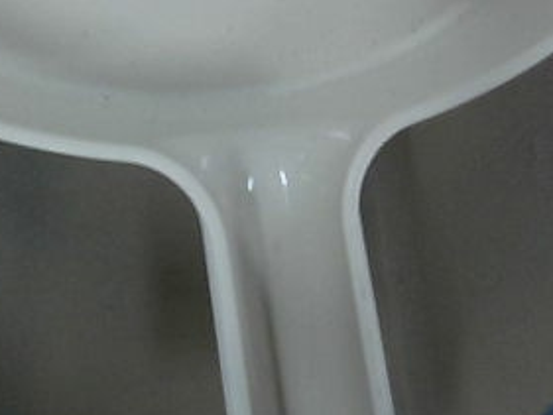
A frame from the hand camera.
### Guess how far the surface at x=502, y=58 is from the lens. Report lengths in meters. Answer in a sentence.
The distance between the camera and the surface at x=502, y=58 comes out to 0.184 m.

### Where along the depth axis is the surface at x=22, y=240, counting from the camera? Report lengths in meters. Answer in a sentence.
The photo places the surface at x=22, y=240 at a depth of 0.232 m.

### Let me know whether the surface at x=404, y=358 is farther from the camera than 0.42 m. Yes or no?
No

